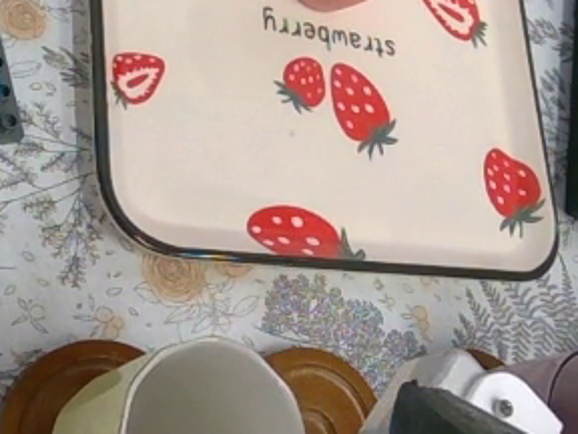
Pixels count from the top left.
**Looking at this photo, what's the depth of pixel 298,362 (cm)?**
49.2 cm.

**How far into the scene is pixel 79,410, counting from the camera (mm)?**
364 mm.

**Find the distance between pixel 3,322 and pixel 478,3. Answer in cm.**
44.8 cm.

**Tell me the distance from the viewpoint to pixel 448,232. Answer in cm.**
60.5 cm.

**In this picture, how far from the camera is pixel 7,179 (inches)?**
17.1 in.

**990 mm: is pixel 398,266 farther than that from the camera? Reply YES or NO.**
NO.

